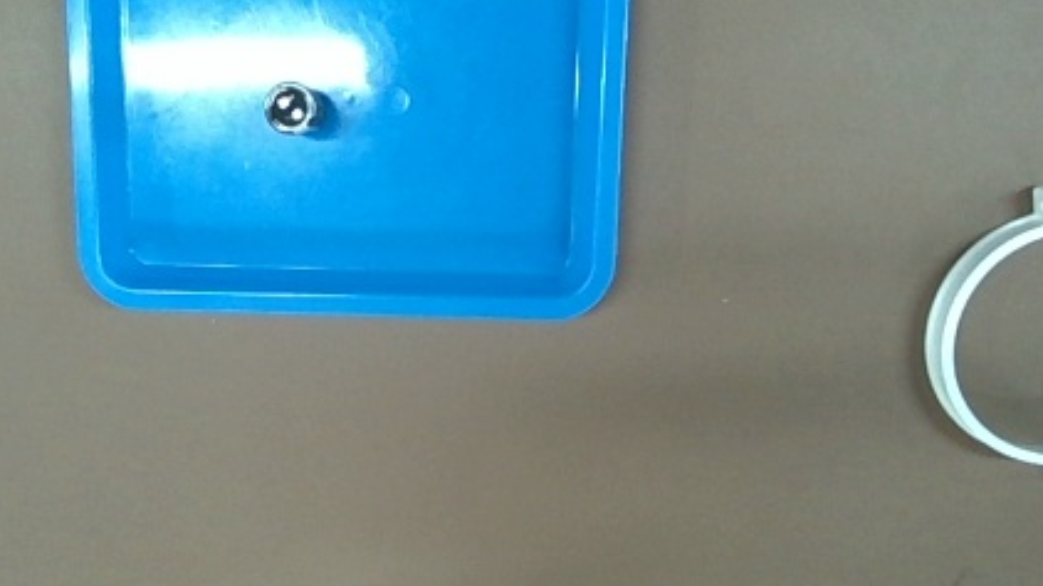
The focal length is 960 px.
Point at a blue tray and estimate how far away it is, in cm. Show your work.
Position in the image: (347, 75)
Opposite edges: (71, 83), (620, 95)
Span in pixels = √((620 − 71)² + (95 − 83)²) = 549 px
Real span ≈ 33.1 cm
Depth = focal length × real span / span in pixels = 960 × 33.1 / 549 = 57.9 cm
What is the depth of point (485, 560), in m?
0.656
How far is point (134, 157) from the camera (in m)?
0.606
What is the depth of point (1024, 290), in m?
0.618
